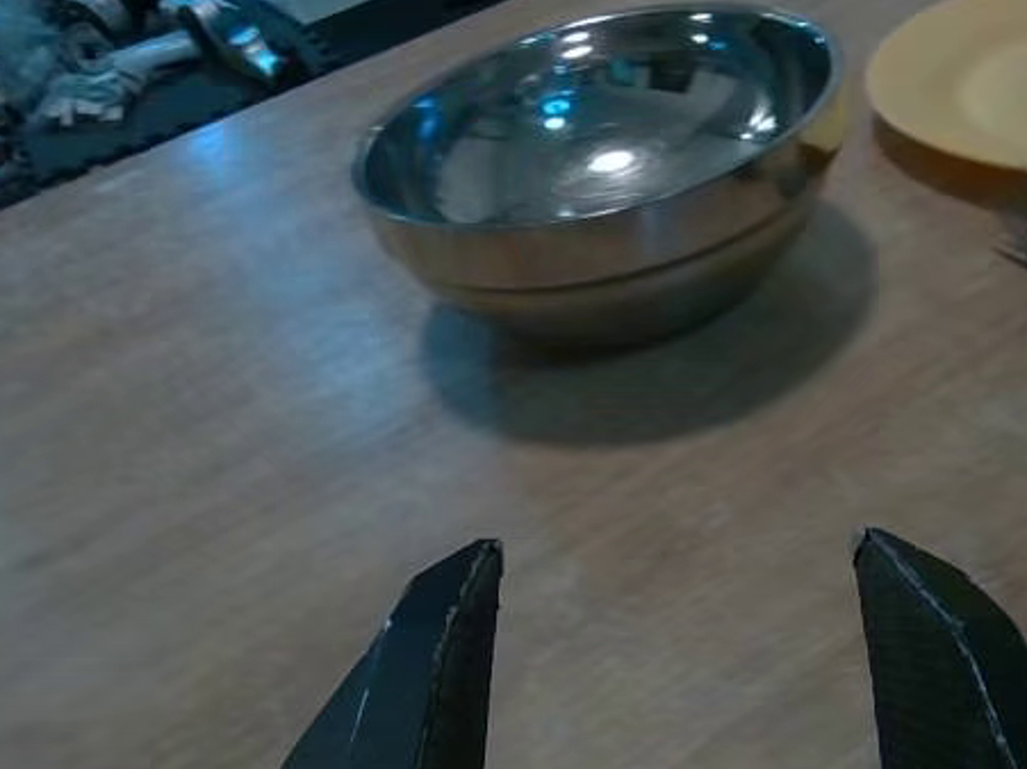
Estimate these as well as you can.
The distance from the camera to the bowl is 33.7 centimeters.
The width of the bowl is 14.7 centimeters.
